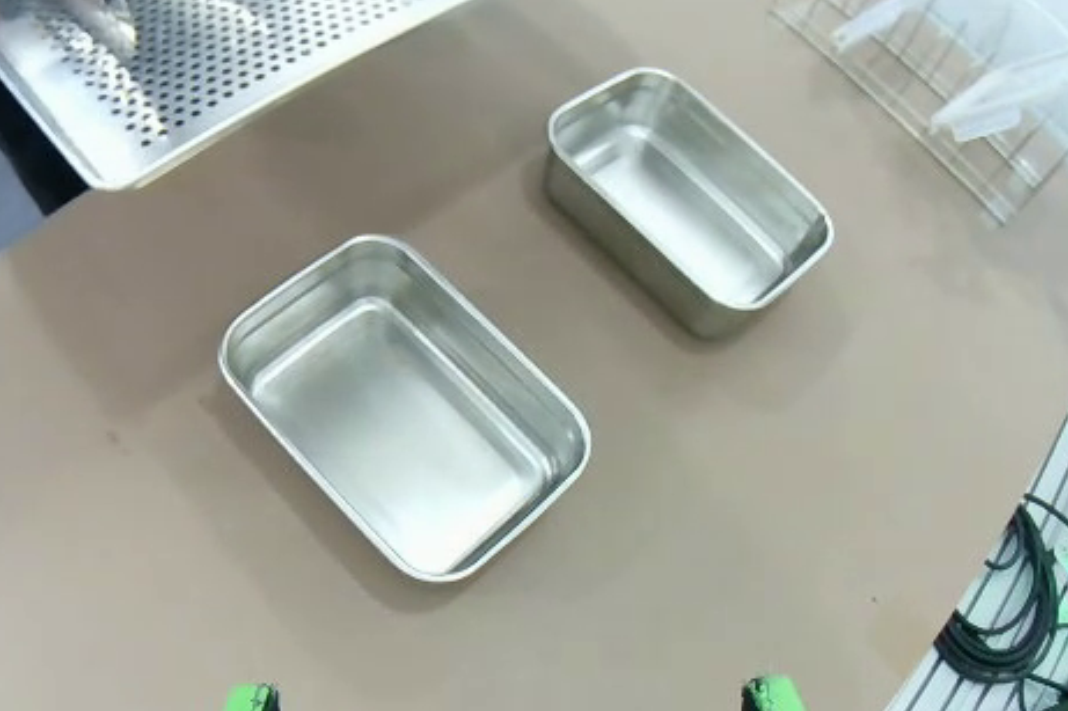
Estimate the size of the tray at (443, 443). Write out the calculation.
True size ≈ 19.0 cm
Opposite edges: (292, 278), (523, 529)
Size in the image = √((523 − 292)² + (529 − 278)²) = 341 px
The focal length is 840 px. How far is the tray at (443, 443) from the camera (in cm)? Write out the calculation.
Distance = focal length × true size / size in the image = 840 × 19.0 / 341 = 46.8 cm
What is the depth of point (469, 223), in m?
0.534
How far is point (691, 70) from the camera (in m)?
0.622
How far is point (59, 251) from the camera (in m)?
0.487
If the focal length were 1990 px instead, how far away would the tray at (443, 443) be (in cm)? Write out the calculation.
Distance = focal length × true size / size in the image = 1990 × 19.0 / 341 = 110.9 cm
